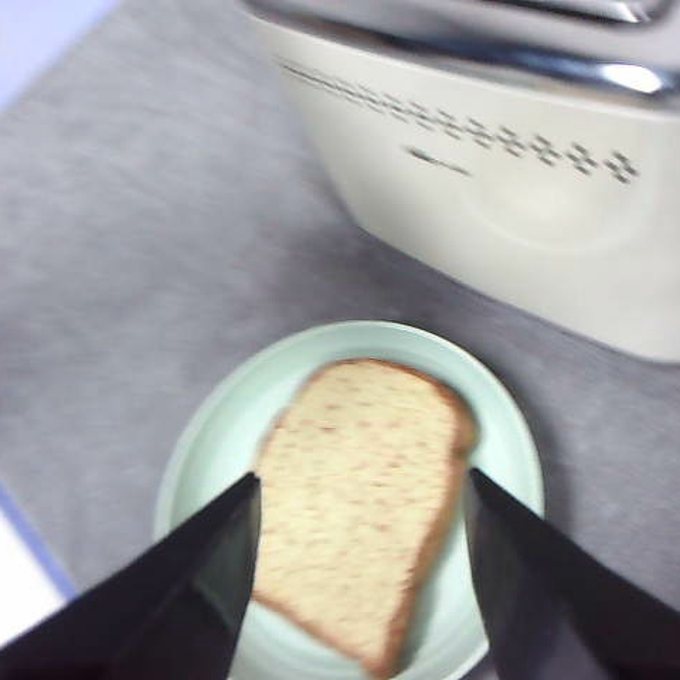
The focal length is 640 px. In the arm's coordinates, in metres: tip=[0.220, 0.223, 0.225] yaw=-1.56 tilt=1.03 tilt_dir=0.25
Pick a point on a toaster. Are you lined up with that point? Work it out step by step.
Toaster: pixel (588, 159)
Where the gripper would land, going straight down: (528, 659)
Gap right in the picture ≈ 0.062 m
Gap up in the picture ≈ 0.126 m
Picture right, in the arm's axes = (cos(yaw), sin(yaw)) = (cos(-1.56), sin(-1.56)) = (0.011, -1.000)
Picture up, in the arm's axes = (-sin(yaw), cos(yaw)) = (1.000, 0.011)
Move = gap right * picture right + gap up * picture up = 0.062 * (0.011, -1.000) + 0.126 * (1.000, 0.011) = (0.127, -0.061) m
New position = tip + move = (0.220, 0.223) + (0.127, -0.061) = (0.347, 0.162) m
Distance to move = sqrt(0.127^2 + (-0.061)^2) = 0.141 m
Lined up (within 0.02 m)? 0.141 >= 0.02, so no
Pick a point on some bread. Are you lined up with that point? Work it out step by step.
Bread: pixel (361, 463)
Where the gripper would land, going straight down: (528, 659)
Gap right in the picture ≈ -0.068 m
Gap up in the picture ≈ 0.091 m
Picture right, in the arm's axes = (cos(yaw), sin(yaw)) = (cos(-1.56), sin(-1.56)) = (0.011, -1.000)
Picture up, in the arm's axes = (-sin(yaw), cos(yaw)) = (1.000, 0.011)
Move = gap right * picture right + gap up * picture up = -0.068 * (0.011, -1.000) + 0.091 * (1.000, 0.011) = (0.090, 0.069) m
New position = tip + move = (0.220, 0.223) + (0.090, 0.069) = (0.310, 0.292) m
Distance to move = sqrt(0.090^2 + 0.069^2) = 0.113 m
Lined up (within 0.02 m)? 0.113 >= 0.02, so no
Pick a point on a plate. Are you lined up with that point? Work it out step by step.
Plate: pixel (220, 442)
Where the gripper would land, going straight down: (528, 659)
Gap right in the picture ≈ -0.156 m
Gap up in the picture ≈ 0.117 m
Picture right, in the arm's axes = (cos(yaw), sin(yaw)) = (cos(-1.56), sin(-1.56)) = (0.011, -1.000)
Picture up, in the arm's axes = (-sin(yaw), cos(yaw)) = (1.000, 0.011)
Move = gap right * picture right + gap up * picture up = -0.156 * (0.011, -1.000) + 0.117 * (1.000, 0.011) = (0.115, 0.157) m
New position = tip + move = (0.220, 0.223) + (0.115, 0.157) = (0.335, 0.380) m
Distance to move = sqrt(0.115^2 + 0.157^2) = 0.195 m
Lined up (within 0.02 m)? 0.195 >= 0.02, so no
